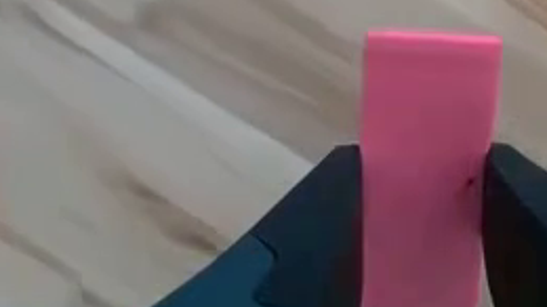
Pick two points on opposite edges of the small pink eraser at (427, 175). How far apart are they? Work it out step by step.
Actual size ~ 1.7 cm
Edge pixels: (363, 171), (480, 179)
Size in the image = sqrt((480 - 363)**2 + (179 - 171)**2) = 117 px
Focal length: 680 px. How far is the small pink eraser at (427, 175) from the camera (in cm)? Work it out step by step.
Distance from the camera = focal length * actual size / size in the image = 680 * 1.7 / 117 = 9.9 cm
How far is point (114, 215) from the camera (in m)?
0.282
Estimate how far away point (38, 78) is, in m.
0.288
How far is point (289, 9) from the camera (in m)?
0.295
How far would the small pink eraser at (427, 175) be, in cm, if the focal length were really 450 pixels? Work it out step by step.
Distance from the camera = focal length * actual size / size in the image = 450 * 1.7 / 117 = 6.5 cm
